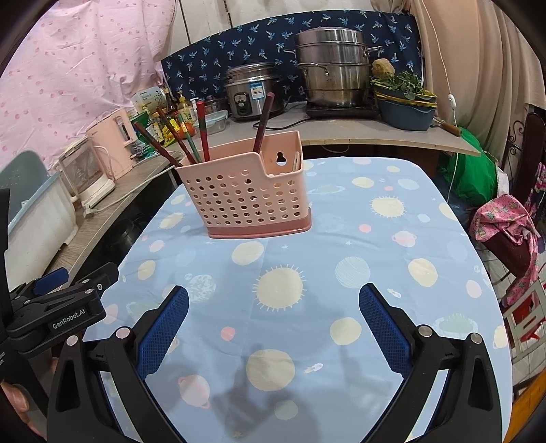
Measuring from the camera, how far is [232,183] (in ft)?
0.939

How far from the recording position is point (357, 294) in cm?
23.5

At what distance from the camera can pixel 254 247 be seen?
33.2 cm

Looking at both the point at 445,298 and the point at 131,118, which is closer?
the point at 445,298

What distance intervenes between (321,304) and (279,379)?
0.103 m

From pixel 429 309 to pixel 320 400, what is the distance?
0.535 ft

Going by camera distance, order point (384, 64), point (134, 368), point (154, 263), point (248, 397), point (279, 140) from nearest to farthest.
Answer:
1. point (134, 368)
2. point (248, 397)
3. point (279, 140)
4. point (154, 263)
5. point (384, 64)

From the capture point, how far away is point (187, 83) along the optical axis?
0.973 meters

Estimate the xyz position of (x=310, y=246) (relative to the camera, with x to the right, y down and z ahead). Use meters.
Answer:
(0.053, 0.025, 0.309)

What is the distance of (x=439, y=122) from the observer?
1.926 feet

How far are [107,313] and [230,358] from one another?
10.45 inches

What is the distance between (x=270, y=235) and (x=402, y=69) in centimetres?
102.6

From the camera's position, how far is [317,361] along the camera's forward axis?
0.620 ft

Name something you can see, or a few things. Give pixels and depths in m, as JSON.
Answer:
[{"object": "pink utensil holder", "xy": [247, 196], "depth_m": 0.299}]

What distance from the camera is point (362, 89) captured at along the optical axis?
60.7cm

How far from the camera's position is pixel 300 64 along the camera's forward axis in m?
0.593

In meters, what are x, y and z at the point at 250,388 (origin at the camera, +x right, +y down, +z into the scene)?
(-0.025, 0.170, 0.178)

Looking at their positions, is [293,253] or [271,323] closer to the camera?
[271,323]
